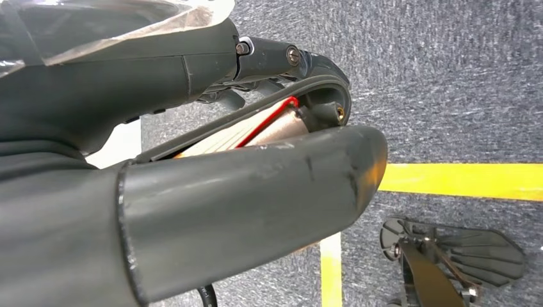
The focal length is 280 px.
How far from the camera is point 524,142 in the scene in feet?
1.591

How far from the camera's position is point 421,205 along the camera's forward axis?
0.594 metres

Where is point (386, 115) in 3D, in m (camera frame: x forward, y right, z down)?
(0.638, 0.265, -0.083)

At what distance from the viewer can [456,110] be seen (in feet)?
1.806

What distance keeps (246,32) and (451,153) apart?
0.700 metres

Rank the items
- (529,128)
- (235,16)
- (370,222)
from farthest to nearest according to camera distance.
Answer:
(235,16), (370,222), (529,128)

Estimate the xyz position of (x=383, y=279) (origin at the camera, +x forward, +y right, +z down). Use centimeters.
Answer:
(64.9, 26.5, 30.5)

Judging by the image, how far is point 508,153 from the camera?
0.499m

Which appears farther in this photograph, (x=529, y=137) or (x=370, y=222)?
(x=370, y=222)

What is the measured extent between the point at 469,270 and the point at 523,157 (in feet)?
0.763

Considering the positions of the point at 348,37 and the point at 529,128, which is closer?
the point at 529,128

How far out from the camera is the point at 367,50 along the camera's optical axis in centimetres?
66.7

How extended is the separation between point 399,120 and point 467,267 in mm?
319

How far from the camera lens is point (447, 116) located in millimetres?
559

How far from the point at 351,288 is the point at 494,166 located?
430 millimetres

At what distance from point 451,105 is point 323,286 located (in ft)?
1.825

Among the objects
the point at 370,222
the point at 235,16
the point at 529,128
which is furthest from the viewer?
the point at 235,16

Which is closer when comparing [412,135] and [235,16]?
[412,135]

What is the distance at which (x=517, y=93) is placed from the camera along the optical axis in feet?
1.608

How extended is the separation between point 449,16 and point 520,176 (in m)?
0.335

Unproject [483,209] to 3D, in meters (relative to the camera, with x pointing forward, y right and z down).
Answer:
(0.524, 0.405, 0.112)

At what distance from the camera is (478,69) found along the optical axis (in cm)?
52.7

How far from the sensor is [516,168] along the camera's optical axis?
1.614ft
